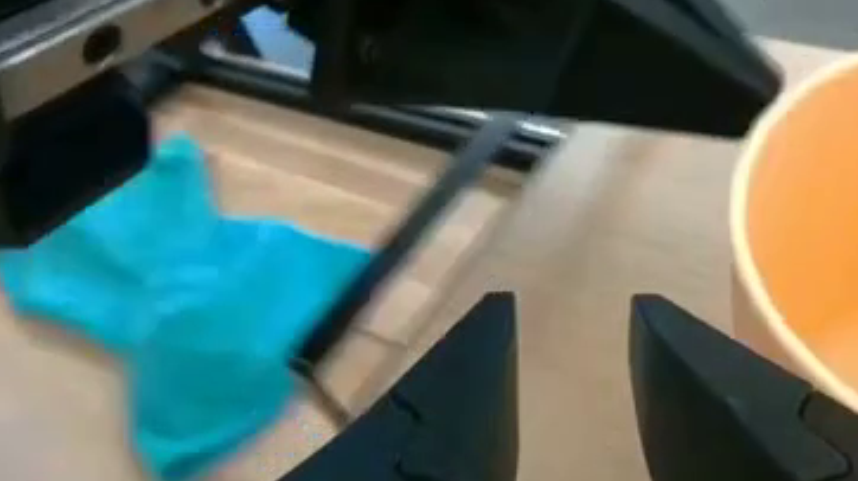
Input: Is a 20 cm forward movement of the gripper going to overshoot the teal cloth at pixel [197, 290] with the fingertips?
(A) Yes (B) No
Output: (B) No
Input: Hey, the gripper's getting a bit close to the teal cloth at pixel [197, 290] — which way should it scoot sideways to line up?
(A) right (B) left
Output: (B) left
